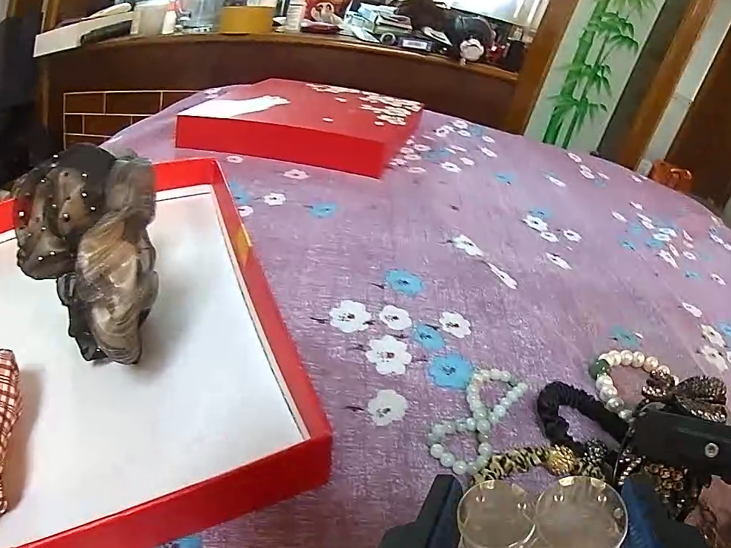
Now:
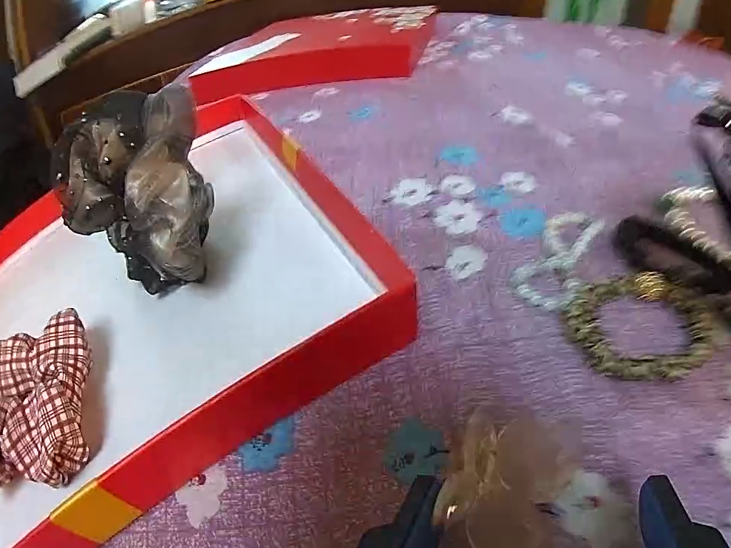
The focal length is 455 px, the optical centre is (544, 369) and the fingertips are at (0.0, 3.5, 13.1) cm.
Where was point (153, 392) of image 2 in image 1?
[73, 466]
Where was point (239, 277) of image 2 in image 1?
[172, 367]
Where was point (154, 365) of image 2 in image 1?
[77, 439]
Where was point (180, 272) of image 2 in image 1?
[115, 354]
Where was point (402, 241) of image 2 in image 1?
[329, 371]
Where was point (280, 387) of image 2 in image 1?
[191, 509]
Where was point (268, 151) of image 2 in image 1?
[225, 232]
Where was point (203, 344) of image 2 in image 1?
[126, 432]
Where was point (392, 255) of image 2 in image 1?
[313, 392]
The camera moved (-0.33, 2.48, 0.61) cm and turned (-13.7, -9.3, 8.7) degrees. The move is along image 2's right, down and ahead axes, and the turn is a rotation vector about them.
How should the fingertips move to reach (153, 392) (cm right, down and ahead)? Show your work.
Match in image 1: (73, 466)
Lens distortion: too large to triangulate
Depth ≈ 12.3 cm
Right of the camera ≈ -14.6 cm
Down from the camera ≈ 0.9 cm
Offset = (right, down, depth) - fingertips = (-14.6, 0.9, 12.3) - (0.0, 3.5, 13.1) = (-14.6, -2.6, -0.8) cm
Between the fingers? no
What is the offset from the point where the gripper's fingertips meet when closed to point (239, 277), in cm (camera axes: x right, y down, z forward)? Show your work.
Match in image 1: (172, 367)
Lens distortion: too large to triangulate
Depth ≈ 16.3 cm
Right of the camera ≈ -13.2 cm
Down from the camera ≈ -4.0 cm
Offset = (right, down, depth) - fingertips = (-13.2, -4.0, 16.3) - (0.0, 3.5, 13.1) = (-13.2, -7.5, 3.2) cm
Between the fingers? no
